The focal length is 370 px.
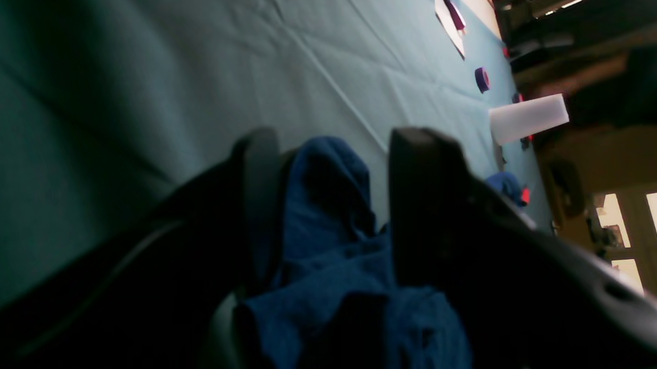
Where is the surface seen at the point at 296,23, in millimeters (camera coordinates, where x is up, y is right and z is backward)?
(118, -23, -273)

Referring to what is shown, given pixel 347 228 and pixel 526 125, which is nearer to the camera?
pixel 347 228

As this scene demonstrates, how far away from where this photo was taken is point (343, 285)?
0.21 meters

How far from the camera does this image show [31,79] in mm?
133

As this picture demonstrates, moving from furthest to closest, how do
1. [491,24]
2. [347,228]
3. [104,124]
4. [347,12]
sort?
1. [491,24]
2. [347,12]
3. [347,228]
4. [104,124]

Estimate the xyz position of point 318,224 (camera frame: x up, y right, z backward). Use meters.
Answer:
(-0.025, -0.006, -0.233)

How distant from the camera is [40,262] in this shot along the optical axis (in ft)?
0.41

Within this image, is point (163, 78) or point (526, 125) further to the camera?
point (526, 125)

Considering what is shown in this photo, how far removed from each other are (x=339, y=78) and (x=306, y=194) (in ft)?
0.39

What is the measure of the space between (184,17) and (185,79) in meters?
0.04

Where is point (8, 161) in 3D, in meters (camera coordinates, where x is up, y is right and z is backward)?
(0.008, -0.103, -0.123)

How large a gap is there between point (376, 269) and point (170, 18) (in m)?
0.18

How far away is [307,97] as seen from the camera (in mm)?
262

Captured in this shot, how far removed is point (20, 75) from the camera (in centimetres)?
13.0

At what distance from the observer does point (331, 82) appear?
29.2cm

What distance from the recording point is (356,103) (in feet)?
1.04

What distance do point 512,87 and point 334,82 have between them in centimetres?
98.2

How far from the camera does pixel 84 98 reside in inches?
5.73

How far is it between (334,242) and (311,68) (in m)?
0.13

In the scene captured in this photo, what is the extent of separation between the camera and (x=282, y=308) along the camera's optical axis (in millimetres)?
174

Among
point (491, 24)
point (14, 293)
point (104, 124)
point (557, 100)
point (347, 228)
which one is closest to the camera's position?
point (14, 293)

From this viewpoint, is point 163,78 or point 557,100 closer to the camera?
point 163,78

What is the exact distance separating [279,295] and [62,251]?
8.6cm
